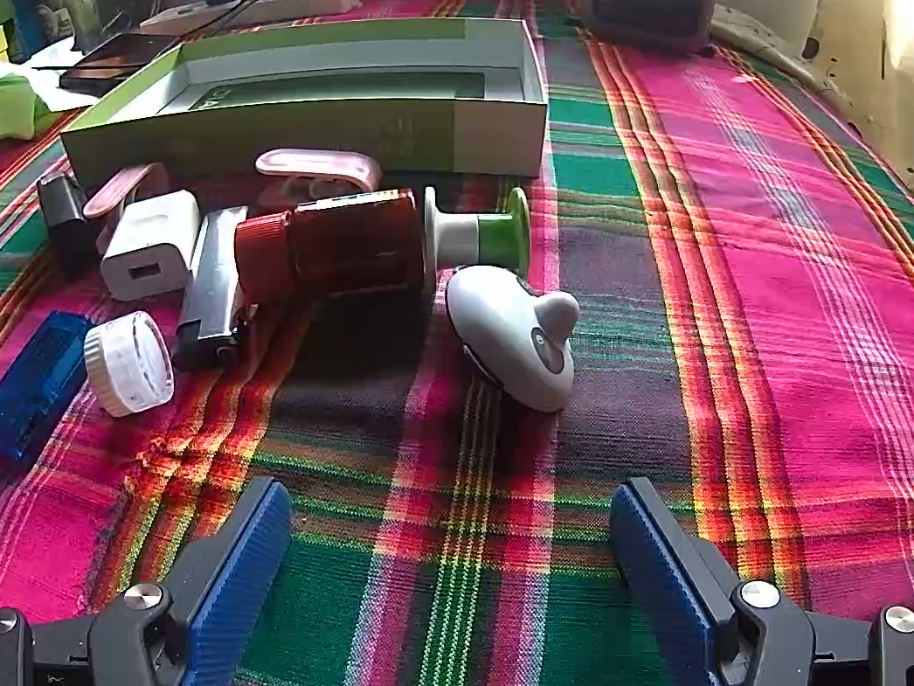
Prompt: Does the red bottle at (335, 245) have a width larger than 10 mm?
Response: yes

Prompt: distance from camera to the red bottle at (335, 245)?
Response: 151 mm

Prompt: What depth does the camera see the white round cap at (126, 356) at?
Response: 124 mm

